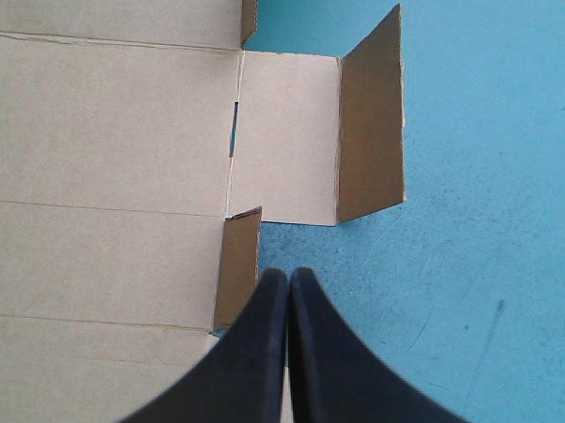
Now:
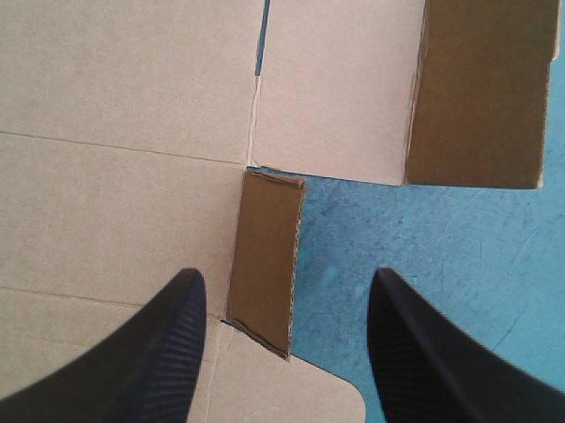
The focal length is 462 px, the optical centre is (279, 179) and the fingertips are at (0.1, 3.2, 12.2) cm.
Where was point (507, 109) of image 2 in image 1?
[384, 160]
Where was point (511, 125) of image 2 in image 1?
[387, 169]
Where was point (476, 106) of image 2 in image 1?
[369, 163]
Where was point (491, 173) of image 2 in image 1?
[380, 200]
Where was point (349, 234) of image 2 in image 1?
[301, 262]
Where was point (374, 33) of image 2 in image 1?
[307, 127]
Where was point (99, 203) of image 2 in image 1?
[119, 250]
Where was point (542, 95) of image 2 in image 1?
[399, 147]
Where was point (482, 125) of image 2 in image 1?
[374, 172]
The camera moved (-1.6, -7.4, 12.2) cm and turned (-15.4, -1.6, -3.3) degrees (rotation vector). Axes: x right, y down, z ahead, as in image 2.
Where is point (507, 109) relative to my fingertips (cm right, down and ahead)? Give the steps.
In image 1: (384, 160)
Lens distortion: small
Without the rotation = (384, 160) rotated by (15.4, 1.6, 3.3) degrees = (408, 38)
Disparity in x = 408 − 507 = -99 px
Pixels from centre = 408 − 279 = 129 px
Depth = (focal length × move right − pixels from centre × move ahead) / disparity = (462 × (-1.6) − 129 × 12.2) / (-99) = (-739.2 − 1573.8) / (-99) = -2313 / (-99) = 23.4 cm
Right of the camera = (x − centre x) × depth / focal length = (507 − 279) × 23.4 / 462 = 11.5 cm
Down from the camera = (y − centre y) × depth / focal length = (109 − 179) × 23.4 / 462 = -3.5 cm
Offset = (right, down, depth) − fingertips = (11.5, -3.5, 23.4) − (0.1, 3.2, 12.2) = (11.4, -6.7, 11.2) cm
Between the fingers? no
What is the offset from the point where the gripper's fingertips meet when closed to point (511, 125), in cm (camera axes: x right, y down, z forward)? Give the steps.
In image 1: (387, 169)
Lens distortion: small
Without the rotation = (387, 169) rotated by (15.4, 1.6, 3.3) degrees = (410, 48)
Disparity in x = 410 − 511 = -101 px
Pixels from centre = 410 − 279 = 131 px
Depth = (focal length × move right − pixels from centre × move ahead) / disparity = (462 × (-1.6) − 131 × 12.2) / (-101) = (-739.2 − 1598.2) / (-101) = -2337.4 / (-101) = 23.1 cm
Right of the camera ≈ 11.5 cm
Down from the camera ≈ -2.7 cm
Offset = (right, down, depth) − fingertips = (11.5, -2.7, 23.1) − (0.1, 3.2, 12.2) = (11.4, -5.9, 10.9) cm
Between the fingers? no
